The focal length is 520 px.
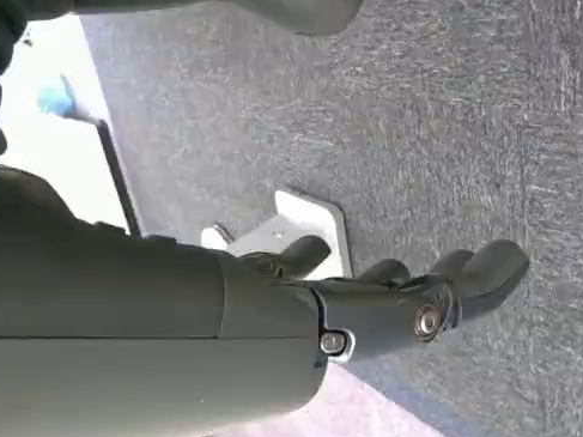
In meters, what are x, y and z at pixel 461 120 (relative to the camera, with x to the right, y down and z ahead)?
(0.281, -0.163, 0.821)

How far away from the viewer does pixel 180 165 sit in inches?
80.94

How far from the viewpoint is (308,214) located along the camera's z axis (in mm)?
1326

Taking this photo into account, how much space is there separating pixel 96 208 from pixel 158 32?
63.15 inches

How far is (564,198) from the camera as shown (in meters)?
0.71

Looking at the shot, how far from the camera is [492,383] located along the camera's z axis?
1.02 metres

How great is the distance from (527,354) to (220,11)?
1098mm

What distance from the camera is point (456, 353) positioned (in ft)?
3.54

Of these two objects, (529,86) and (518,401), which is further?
(518,401)

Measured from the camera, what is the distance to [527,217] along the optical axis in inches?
30.90

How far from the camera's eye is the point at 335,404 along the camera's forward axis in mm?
1721

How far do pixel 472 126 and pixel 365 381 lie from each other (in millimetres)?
908

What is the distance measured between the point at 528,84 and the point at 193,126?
4.259 feet

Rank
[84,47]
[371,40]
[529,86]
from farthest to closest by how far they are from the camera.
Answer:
[84,47], [371,40], [529,86]

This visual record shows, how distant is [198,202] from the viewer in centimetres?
205.3

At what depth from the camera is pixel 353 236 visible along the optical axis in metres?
1.24

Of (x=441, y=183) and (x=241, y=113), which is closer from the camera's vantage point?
(x=441, y=183)

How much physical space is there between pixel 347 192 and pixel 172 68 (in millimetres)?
888

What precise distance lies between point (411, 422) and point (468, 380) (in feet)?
1.12

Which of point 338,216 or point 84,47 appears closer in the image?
point 338,216

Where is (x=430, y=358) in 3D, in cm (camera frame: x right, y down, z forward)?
(31.9, 32.2, 116.6)

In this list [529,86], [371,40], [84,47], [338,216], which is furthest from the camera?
[84,47]

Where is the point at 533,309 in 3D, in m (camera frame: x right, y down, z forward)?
(0.418, 0.159, 0.850)
